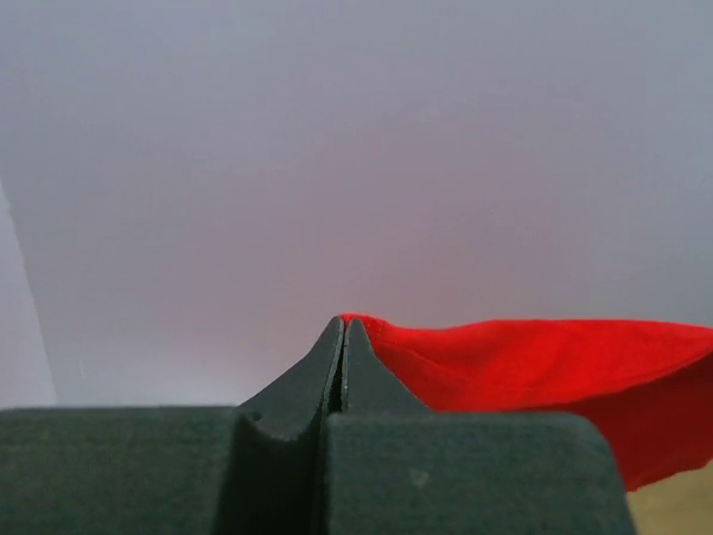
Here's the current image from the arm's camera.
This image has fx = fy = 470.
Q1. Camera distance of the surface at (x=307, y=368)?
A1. 100 mm

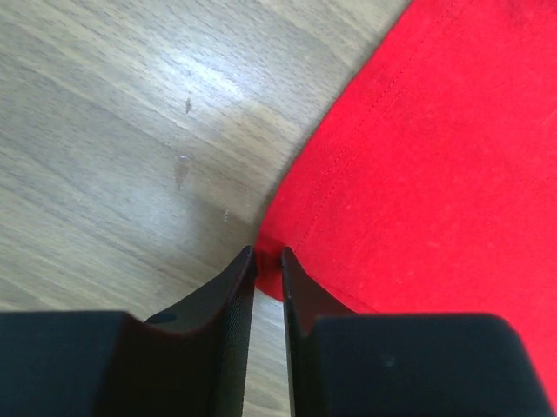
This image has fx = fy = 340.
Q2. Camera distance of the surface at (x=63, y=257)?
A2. 142 mm

